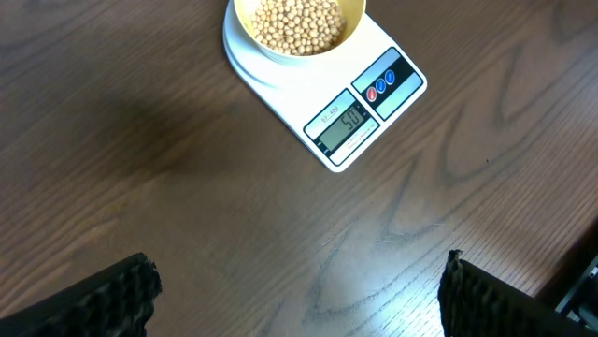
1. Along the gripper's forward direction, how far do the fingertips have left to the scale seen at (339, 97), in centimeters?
25.6 cm
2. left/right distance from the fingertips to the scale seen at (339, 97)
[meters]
right: 0.041 m
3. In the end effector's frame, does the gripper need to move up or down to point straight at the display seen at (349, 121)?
down
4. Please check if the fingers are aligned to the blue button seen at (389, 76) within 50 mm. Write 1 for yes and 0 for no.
0
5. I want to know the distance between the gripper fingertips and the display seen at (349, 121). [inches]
10.0 in
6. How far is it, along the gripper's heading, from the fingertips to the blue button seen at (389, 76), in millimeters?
277 mm
